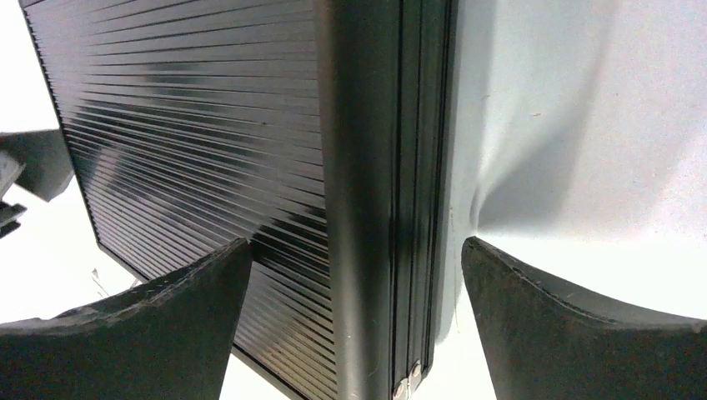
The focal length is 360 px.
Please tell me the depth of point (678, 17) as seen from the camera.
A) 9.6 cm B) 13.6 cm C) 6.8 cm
A
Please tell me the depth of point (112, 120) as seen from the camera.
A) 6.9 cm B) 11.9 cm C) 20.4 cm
C
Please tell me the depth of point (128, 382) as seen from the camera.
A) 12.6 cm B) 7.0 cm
B
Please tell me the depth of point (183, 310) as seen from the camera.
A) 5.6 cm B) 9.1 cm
B
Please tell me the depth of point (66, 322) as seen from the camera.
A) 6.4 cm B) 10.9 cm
A
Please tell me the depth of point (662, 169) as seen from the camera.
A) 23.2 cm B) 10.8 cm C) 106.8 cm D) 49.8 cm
B
